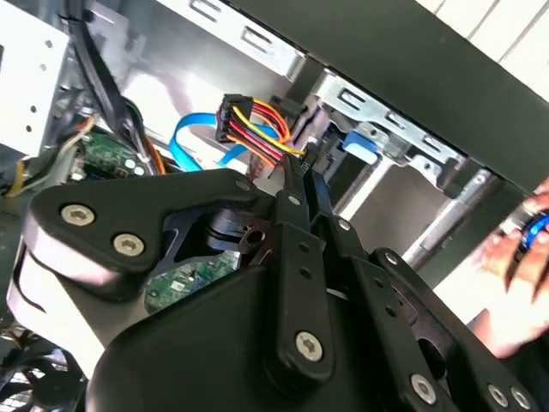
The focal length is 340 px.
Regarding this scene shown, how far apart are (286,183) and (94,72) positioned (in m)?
0.123

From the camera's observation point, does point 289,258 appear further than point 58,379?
No

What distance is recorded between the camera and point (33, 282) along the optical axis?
0.074 m

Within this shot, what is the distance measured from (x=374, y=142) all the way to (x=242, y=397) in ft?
0.450

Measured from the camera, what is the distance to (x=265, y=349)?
0.221ft

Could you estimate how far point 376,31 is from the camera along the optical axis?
130mm

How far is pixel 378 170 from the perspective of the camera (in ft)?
0.584

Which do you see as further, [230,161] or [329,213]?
[230,161]

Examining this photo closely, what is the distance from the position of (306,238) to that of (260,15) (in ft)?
0.280

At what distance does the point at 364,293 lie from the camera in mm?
90

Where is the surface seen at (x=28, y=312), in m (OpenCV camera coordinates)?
(-0.057, 0.025, 0.079)

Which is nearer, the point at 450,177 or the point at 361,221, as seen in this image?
the point at 450,177

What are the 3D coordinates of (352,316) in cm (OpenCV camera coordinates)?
(2.1, 3.0, 9.0)

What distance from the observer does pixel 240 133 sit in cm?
17.2

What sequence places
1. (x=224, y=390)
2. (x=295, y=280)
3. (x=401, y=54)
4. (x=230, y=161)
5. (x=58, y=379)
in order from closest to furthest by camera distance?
(x=224, y=390) < (x=295, y=280) < (x=401, y=54) < (x=230, y=161) < (x=58, y=379)

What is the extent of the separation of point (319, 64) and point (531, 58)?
10.97 inches

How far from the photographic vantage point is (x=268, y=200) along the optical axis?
0.123 meters

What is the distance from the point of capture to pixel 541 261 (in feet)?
1.097

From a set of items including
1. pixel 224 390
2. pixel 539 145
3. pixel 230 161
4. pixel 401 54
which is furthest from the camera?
pixel 230 161

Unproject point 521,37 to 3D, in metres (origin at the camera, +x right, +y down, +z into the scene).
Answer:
(0.216, -0.145, 0.293)

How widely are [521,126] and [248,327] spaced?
15.1 cm

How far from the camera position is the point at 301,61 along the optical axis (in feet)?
0.456

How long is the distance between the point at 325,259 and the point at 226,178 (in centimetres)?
4.4
